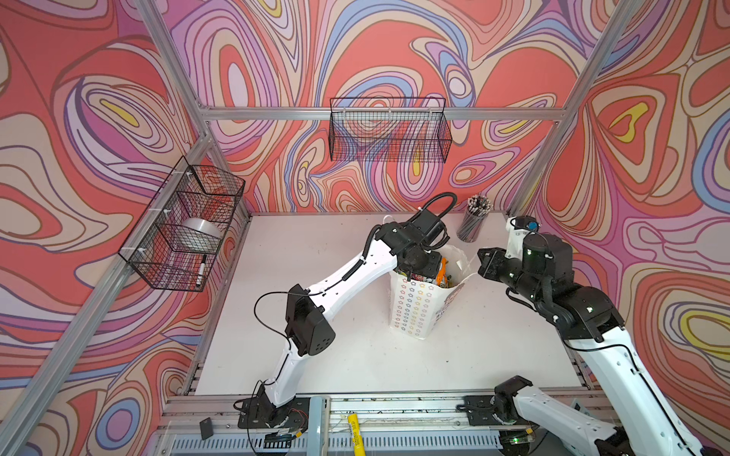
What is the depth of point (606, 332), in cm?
41.0
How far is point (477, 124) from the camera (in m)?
0.992
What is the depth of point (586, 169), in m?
0.856
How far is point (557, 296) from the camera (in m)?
0.465
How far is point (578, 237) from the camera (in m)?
0.887
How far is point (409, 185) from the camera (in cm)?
118.2
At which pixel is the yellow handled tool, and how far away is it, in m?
(353, 418), 0.719 m
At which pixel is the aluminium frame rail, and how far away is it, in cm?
(334, 113), 90.1 cm
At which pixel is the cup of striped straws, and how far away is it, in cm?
(479, 206), 101.6 cm
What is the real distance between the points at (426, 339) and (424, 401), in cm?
17.2
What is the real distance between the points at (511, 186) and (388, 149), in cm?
55.9
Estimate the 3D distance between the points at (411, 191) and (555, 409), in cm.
87.3
